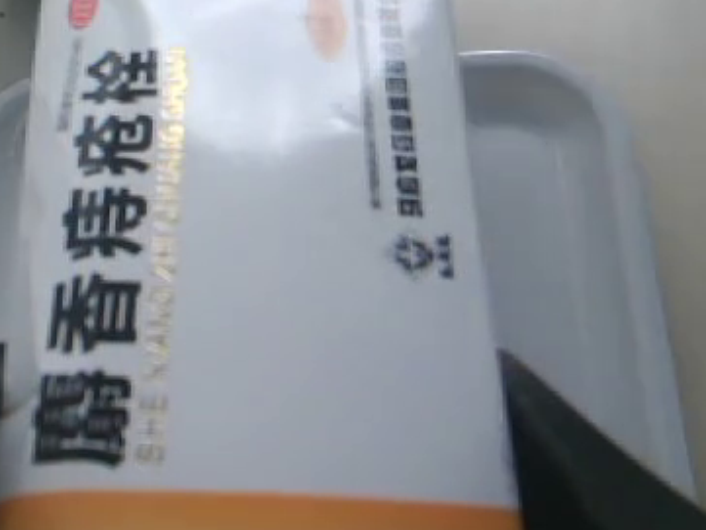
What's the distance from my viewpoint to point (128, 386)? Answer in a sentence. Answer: Point (128, 386) lies at roughly 0.095 m from the camera.
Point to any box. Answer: (249, 243)
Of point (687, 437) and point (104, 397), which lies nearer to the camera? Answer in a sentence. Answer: Checking point (687, 437) against point (104, 397), the one with less depth is point (104, 397).
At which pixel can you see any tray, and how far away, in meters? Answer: (581, 145), 0.273 m
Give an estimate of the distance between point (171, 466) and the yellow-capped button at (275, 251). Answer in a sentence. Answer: I'd need a view that shows the yellow-capped button, and this one doesn't.
